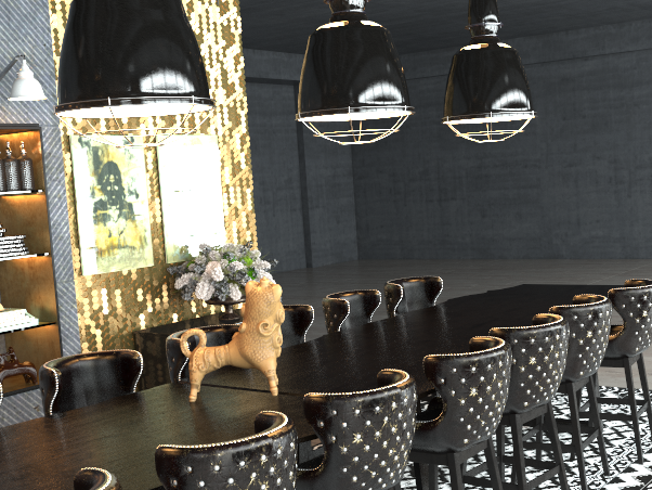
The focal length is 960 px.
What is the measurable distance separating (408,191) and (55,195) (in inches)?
555

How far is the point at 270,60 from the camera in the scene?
18.5 meters

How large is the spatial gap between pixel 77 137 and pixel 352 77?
135 inches

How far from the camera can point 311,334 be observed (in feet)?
38.1

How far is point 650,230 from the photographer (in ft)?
57.2

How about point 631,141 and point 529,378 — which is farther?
point 631,141

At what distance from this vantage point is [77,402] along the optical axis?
460cm

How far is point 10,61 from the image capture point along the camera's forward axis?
6.75 meters

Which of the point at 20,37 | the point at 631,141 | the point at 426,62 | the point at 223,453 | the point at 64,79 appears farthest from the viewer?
the point at 426,62

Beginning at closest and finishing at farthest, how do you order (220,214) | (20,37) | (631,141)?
1. (20,37)
2. (220,214)
3. (631,141)

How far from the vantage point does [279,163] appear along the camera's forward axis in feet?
64.9

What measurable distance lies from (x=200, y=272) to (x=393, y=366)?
3.56 metres

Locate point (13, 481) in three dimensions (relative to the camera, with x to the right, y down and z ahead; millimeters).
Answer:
(-1042, 792, 3265)

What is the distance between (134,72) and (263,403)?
58.6 inches

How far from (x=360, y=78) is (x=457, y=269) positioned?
13557 millimetres

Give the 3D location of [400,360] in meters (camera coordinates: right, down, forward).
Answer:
(0.38, 0.59, 4.86)

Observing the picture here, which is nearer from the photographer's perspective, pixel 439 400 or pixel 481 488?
pixel 439 400

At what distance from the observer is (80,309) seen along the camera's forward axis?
24.6 feet

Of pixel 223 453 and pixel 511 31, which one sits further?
pixel 511 31

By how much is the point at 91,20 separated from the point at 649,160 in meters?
15.3

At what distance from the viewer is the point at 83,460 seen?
3464mm

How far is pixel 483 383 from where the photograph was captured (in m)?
4.01

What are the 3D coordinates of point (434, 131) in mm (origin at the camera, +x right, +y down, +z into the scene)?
(2283, -2368, 20060)
